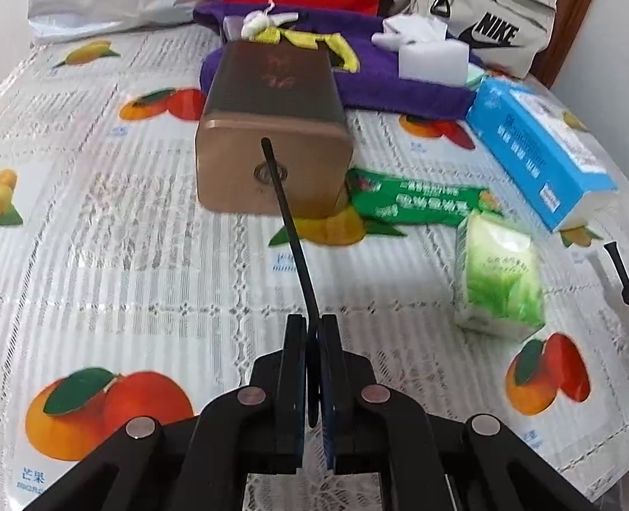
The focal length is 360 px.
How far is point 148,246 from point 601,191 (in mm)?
341

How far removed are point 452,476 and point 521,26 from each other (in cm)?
66.3

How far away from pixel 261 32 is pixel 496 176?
0.263m

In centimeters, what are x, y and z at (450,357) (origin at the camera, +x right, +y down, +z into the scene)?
(7.3, 5.6, 17.6)

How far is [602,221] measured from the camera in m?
0.296

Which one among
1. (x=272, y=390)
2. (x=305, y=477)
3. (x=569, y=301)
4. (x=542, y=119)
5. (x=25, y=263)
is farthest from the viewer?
(x=542, y=119)

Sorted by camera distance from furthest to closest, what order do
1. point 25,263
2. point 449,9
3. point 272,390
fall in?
point 449,9, point 25,263, point 272,390

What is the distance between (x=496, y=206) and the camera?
0.820 ft

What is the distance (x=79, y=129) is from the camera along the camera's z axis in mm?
223

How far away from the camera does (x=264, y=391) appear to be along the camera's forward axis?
7.5 centimetres

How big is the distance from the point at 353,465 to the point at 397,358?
114 mm

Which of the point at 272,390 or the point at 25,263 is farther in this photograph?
the point at 25,263

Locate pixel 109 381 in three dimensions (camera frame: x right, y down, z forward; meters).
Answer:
(-0.092, 0.058, 0.134)

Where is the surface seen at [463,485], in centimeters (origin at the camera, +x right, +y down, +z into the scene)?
(3.0, 4.7, 5.6)

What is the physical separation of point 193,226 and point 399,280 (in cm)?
12.1

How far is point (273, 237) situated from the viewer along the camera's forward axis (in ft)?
0.655

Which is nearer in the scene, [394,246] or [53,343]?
[53,343]

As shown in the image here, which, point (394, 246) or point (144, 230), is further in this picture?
point (394, 246)

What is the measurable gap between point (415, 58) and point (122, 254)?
0.311m

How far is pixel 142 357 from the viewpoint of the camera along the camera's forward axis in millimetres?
145

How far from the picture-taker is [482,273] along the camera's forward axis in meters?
0.185

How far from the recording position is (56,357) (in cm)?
13.2

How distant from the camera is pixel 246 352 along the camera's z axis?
158mm
